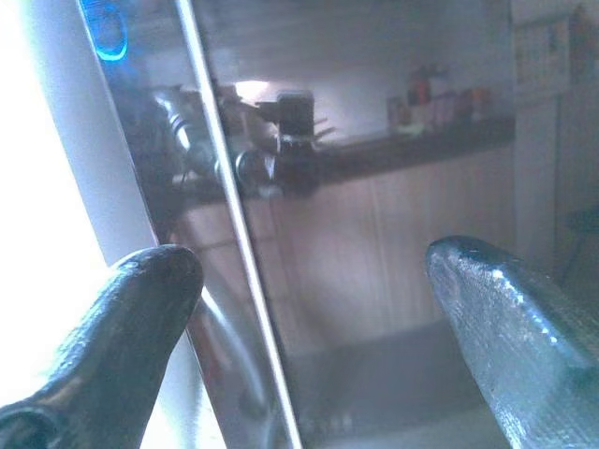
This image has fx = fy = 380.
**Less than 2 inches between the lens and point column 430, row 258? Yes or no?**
No.

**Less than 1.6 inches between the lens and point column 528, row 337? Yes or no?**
No.

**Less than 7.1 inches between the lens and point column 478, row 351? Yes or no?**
Yes.

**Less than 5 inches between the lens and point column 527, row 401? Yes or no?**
Yes.

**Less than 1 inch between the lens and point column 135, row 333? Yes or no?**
No.

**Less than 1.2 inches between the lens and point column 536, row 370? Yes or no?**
No.

